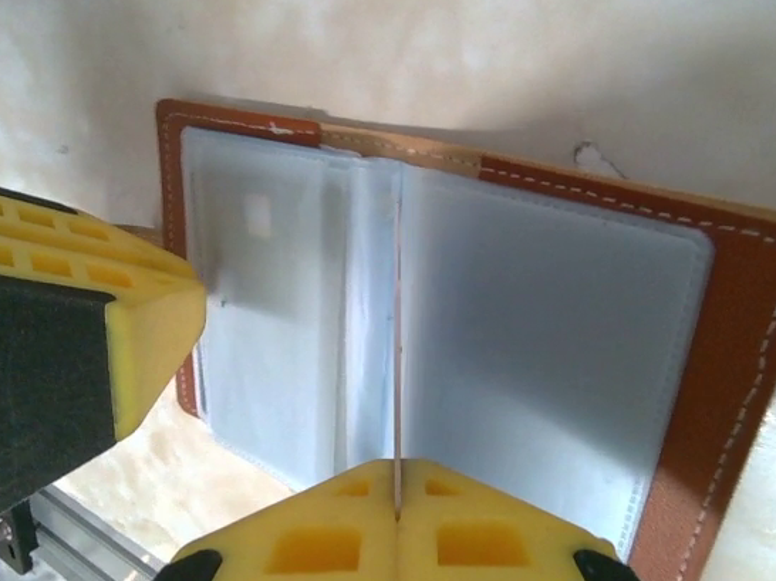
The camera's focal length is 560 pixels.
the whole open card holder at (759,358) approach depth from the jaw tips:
0.012 m
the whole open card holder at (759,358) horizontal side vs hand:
right
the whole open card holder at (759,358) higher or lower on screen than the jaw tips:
higher
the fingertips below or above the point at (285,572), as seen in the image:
above
